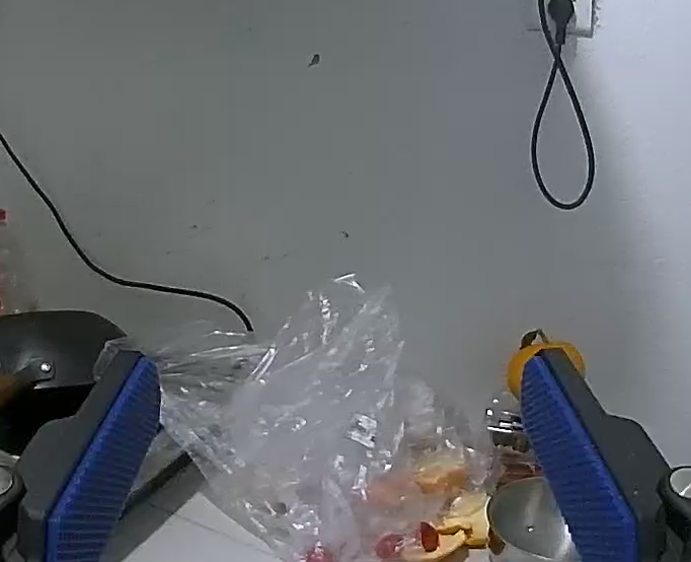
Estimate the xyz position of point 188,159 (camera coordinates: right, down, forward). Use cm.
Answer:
(-23.0, -17.4, 88.2)

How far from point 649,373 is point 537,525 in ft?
1.148

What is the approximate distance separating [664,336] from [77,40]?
39.20 inches

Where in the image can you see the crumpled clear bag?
(329,440)

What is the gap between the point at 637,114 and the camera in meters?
0.743

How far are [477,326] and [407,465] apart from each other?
281mm

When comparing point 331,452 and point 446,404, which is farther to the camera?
point 446,404

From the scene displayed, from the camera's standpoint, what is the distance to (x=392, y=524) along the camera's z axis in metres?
0.610

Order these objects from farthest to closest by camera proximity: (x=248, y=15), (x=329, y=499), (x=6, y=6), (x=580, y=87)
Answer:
1. (x=6, y=6)
2. (x=248, y=15)
3. (x=580, y=87)
4. (x=329, y=499)

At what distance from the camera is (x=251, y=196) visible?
2.865 feet

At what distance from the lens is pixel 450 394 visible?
0.872m

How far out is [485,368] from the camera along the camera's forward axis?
855 mm

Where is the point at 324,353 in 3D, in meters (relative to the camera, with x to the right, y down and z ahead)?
(-0.020, 0.071, 0.607)

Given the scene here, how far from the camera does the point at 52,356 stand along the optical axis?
0.703m

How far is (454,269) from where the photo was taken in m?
0.836

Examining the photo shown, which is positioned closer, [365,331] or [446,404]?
[365,331]

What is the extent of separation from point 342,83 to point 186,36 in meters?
0.250

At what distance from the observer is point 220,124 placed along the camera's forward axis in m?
0.862
